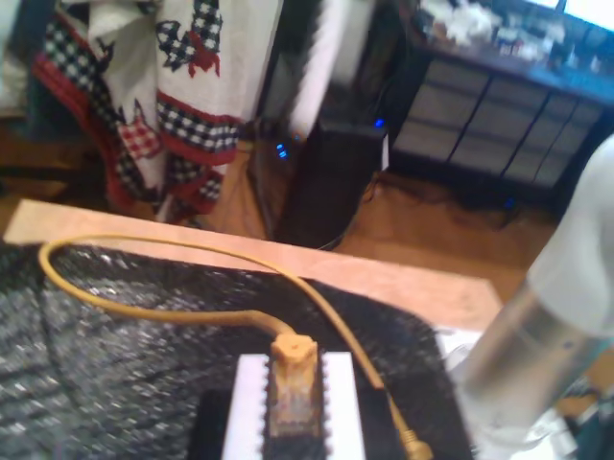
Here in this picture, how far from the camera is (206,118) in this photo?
41.88 inches

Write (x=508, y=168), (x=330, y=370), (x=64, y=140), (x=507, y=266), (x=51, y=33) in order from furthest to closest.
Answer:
(x=508, y=168) > (x=507, y=266) > (x=64, y=140) > (x=51, y=33) > (x=330, y=370)

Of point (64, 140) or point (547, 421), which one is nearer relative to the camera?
point (547, 421)

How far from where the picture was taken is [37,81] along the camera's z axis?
107.5 centimetres

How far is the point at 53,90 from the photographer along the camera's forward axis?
1011 mm

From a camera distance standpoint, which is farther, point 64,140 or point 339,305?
point 64,140

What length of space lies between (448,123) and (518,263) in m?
0.65

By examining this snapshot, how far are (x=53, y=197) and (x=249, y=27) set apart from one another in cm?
100.0

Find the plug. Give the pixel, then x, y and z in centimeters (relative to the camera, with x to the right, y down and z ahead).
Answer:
(293,383), at (-0.3, 3.2, 12.6)

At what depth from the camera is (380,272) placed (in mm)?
745

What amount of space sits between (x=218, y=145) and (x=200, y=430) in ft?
3.44

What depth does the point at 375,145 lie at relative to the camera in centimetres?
176.2

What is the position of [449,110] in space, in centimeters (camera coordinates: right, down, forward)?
(59.1, -51.8, 245.8)

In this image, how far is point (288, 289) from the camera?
544 millimetres

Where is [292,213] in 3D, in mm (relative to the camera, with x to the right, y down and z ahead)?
(-50, -66, 1821)

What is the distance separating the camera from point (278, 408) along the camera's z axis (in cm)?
12.2

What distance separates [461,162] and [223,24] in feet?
6.05

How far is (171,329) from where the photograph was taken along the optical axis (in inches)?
18.36

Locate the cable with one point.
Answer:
(173, 316)
